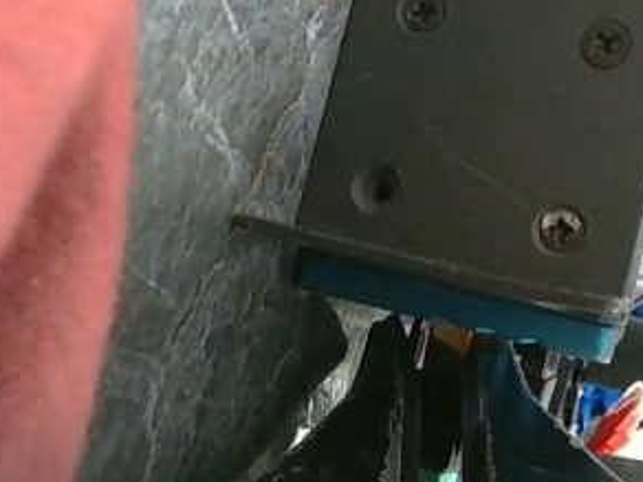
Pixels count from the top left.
(1) what is distance of pixel (18, 146) to the camera
[centimeters]
Solution: 6.4 cm
(2) Estimate the camera's range to pixel (639, 229). [centimeters]
Solution: 9.8 cm
(3) Please determine whether pixel (236, 137) is closer to the camera than pixel (293, 326).
Solution: yes
(4) does the camera sit more than 20 cm from pixel (406, 357)
Solution: no
(5) So how far away from us is pixel (271, 256) in this picture? [centimeters]
Solution: 11.0 cm
(6) Tell me the distance between the camera and pixel (278, 326). [centimeters]
Solution: 11.7 cm
